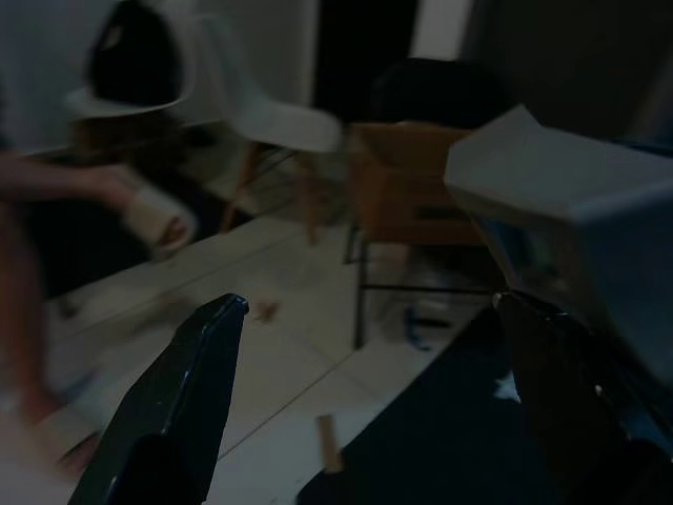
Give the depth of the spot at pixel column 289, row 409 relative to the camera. The depth is 39.7 in.
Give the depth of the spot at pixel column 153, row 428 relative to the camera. The depth is 2.6 in.
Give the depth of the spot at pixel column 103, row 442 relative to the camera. The depth is 2.7 in.
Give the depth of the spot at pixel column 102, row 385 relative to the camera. The depth is 39.9 in.
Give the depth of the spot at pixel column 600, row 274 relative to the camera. The depth is 2.9 in.
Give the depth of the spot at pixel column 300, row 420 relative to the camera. The depth is 39.0 in.
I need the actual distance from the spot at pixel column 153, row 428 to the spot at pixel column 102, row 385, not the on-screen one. Best guess: 44.5 in.
